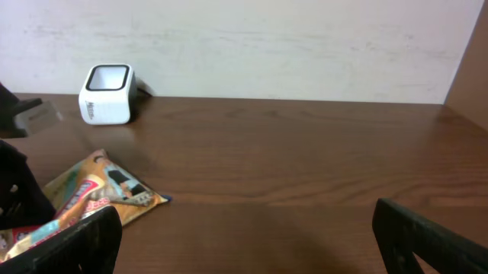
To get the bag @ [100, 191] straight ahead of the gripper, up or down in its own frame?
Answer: Down
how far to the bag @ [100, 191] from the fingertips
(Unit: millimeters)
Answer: Around 257 mm
